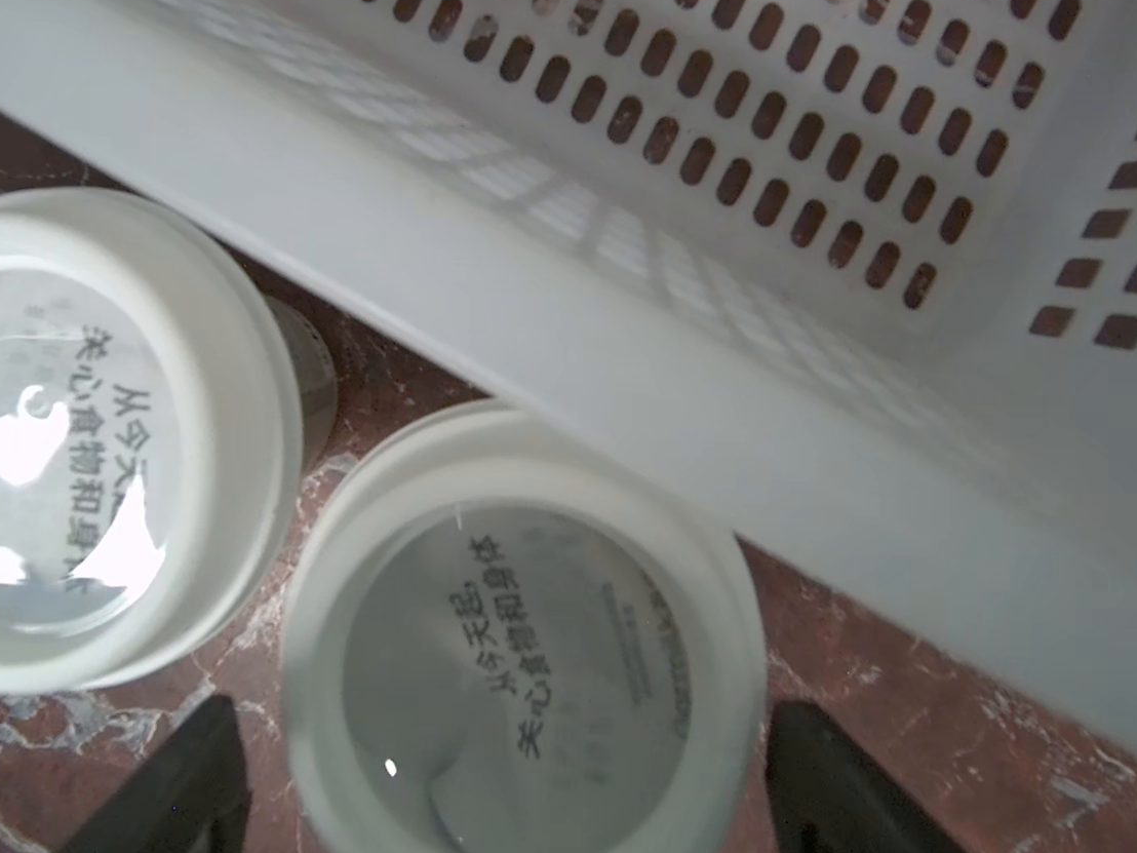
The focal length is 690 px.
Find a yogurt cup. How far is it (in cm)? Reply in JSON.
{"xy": [527, 629], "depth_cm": 9.5}
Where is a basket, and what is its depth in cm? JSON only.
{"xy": [883, 112], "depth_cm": 15.7}
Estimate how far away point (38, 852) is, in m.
0.182
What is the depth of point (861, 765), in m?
0.078
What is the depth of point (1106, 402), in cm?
12.4
